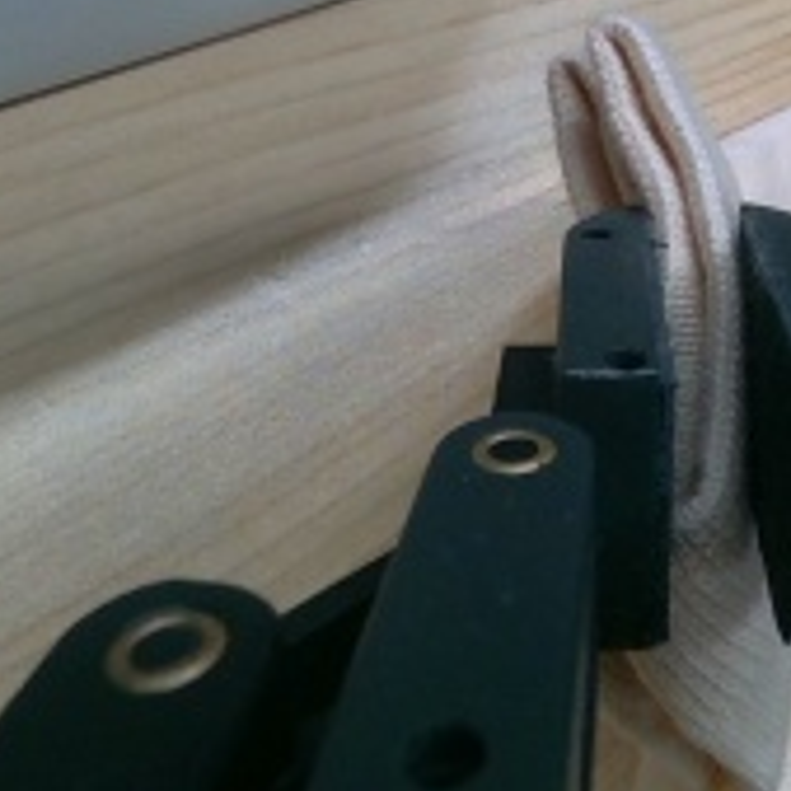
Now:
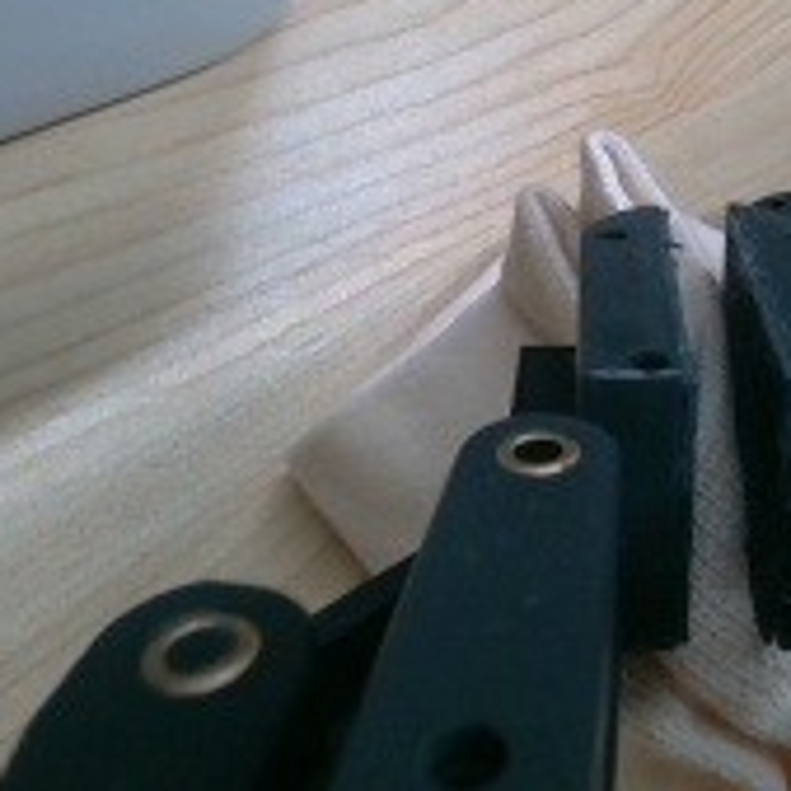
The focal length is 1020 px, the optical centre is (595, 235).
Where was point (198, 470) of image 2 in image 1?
[479, 299]
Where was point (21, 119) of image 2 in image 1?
out of view
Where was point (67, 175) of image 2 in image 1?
[362, 42]
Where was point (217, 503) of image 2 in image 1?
[495, 328]
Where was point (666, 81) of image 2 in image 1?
out of view
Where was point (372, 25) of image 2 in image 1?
out of view
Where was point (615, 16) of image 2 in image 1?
out of view
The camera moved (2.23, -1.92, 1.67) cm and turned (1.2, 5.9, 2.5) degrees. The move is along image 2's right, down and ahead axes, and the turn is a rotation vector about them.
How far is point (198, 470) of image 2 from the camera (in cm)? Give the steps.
In image 1: (479, 299)
Lens distortion: small
With the camera's turn undone = (479, 299) rotated by (-1.2, -5.9, -2.5) degrees = (374, 329)
Shift in x = 374 - 198 = 176 px
Pixels from centre = 374 - 595 = -221 px
Depth = (focal length · move right - pixels from centre · move ahead) / shift = (1020 · 2.23 - (-221) · 1.67) / 176 = (2274.6 - (-369.07)) / 176 = 2643.67 / 176 = 15.0 cm
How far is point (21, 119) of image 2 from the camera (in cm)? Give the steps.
In image 1: out of view, so can't triangulate
Estimated depth ≈ 15.5 cm
